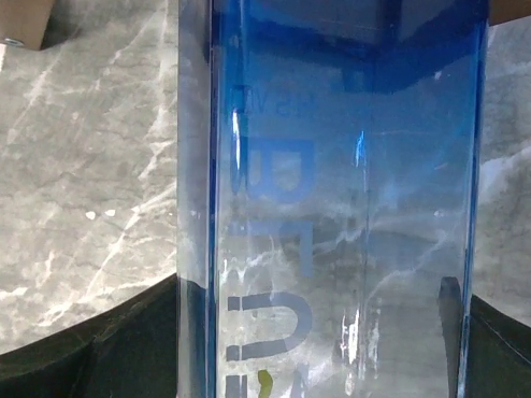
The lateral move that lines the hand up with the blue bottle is 0.6 cm right.
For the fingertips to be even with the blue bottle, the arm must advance 2.1 cm.
